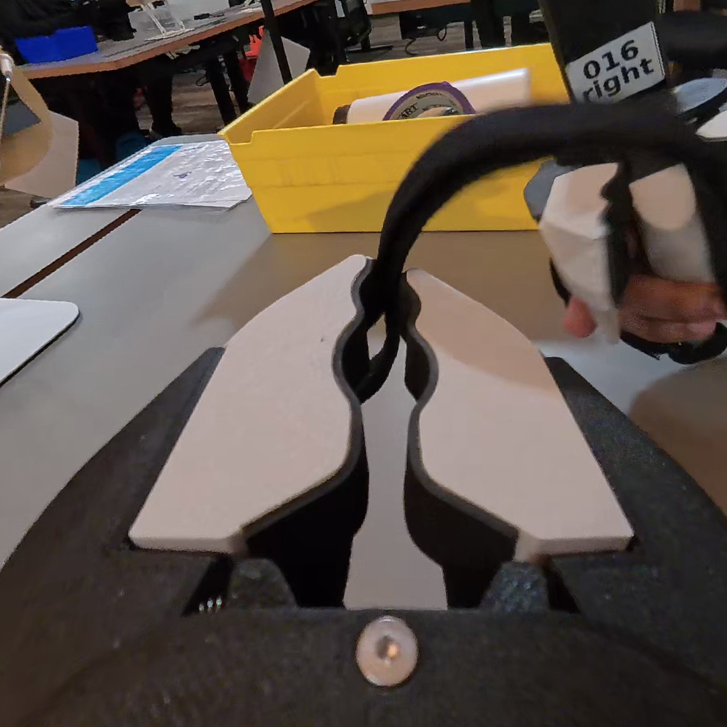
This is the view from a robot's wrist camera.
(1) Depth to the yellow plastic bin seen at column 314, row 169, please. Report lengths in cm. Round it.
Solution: 41 cm
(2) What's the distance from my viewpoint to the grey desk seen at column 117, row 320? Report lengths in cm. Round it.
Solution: 42 cm
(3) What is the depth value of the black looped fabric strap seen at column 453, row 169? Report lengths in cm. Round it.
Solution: 9 cm
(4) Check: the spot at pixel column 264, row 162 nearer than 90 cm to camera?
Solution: yep
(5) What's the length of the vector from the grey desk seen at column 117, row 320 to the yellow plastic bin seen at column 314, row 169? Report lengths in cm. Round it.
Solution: 20 cm
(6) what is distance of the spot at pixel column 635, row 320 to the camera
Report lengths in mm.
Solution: 237 mm
